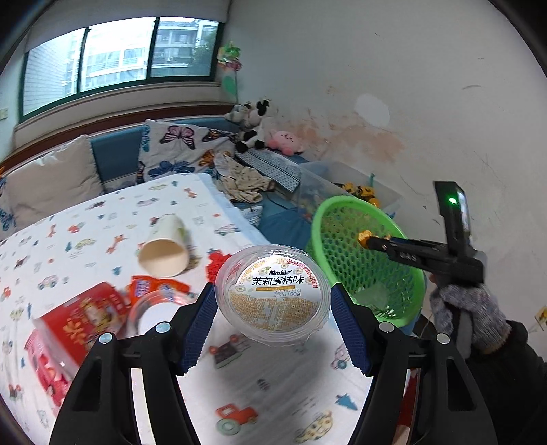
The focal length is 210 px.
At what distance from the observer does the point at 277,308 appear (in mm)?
108

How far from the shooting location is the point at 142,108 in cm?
120.9

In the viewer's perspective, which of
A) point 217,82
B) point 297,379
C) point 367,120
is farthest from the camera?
point 217,82

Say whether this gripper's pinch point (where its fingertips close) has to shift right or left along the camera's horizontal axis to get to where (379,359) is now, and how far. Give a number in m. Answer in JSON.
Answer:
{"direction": "right", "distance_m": 0.040}

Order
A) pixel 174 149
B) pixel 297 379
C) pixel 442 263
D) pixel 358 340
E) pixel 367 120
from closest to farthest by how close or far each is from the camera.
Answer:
pixel 358 340 → pixel 442 263 → pixel 297 379 → pixel 367 120 → pixel 174 149

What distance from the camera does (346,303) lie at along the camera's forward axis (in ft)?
0.313

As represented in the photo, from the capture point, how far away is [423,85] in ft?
1.838

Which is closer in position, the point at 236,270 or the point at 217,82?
the point at 236,270

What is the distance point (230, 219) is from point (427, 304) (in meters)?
1.086

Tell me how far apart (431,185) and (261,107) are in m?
1.053

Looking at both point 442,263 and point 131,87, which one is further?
point 131,87

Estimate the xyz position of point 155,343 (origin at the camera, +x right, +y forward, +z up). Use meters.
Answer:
(-0.043, 0.062, -0.041)

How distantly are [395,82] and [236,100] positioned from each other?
4.217ft

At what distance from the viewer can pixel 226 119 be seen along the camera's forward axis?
4.153ft

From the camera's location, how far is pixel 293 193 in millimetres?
1070

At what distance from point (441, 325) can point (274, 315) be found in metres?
0.233

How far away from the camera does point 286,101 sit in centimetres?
117.6

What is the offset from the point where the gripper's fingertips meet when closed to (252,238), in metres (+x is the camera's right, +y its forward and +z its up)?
(-0.037, 0.250, 0.026)

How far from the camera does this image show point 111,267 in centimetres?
26.4

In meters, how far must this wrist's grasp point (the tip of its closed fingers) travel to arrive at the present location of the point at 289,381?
0.147

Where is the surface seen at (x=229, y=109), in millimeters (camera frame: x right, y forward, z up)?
(-351, 1475, 1002)

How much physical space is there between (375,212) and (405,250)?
245 millimetres

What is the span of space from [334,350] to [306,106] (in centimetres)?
125.3

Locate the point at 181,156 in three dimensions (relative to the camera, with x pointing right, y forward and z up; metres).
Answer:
(-0.500, 1.029, 0.418)

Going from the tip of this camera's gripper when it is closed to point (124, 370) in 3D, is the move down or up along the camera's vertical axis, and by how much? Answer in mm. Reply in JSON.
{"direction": "down", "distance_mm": 19}

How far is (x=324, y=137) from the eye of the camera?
1086 mm

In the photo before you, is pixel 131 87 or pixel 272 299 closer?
pixel 272 299
